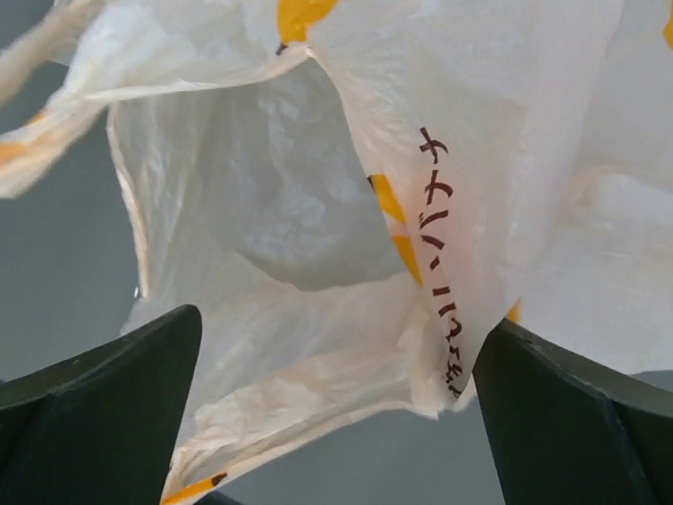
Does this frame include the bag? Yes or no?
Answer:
Yes.
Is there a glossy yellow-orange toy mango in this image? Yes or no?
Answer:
No.
